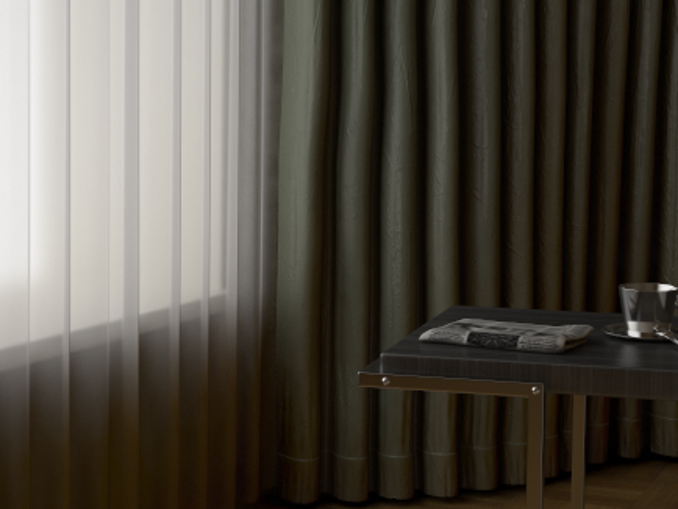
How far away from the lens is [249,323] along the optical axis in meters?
2.93

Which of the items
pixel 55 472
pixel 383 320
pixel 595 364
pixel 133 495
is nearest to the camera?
pixel 595 364

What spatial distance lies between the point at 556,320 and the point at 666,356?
0.34 metres

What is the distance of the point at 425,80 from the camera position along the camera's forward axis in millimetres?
3021

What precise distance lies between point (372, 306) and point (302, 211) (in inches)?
11.3

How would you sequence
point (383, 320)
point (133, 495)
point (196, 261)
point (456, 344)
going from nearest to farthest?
point (456, 344)
point (133, 495)
point (196, 261)
point (383, 320)

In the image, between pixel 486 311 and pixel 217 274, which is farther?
pixel 217 274

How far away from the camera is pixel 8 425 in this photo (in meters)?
2.26

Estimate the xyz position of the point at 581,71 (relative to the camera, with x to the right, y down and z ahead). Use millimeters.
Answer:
(564, -426, 3156)

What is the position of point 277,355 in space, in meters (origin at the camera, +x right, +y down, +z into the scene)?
(-0.13, 0.22, 3.05)

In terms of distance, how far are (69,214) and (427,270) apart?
975 mm

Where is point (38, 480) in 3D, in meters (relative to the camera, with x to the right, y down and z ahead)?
(-0.49, 0.37, 2.37)

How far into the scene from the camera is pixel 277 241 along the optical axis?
3.03 metres

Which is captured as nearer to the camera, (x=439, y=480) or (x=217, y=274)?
(x=217, y=274)

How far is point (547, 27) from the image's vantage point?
10.2 ft

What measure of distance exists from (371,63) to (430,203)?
1.11 ft

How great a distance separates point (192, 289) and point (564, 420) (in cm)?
103

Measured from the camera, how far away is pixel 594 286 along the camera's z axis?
3.29m

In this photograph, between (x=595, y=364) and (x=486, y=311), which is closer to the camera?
(x=595, y=364)

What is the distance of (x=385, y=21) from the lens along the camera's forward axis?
297cm

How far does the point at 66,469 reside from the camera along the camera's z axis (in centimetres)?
237

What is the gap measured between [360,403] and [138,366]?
25.6 inches

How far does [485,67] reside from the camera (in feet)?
9.93
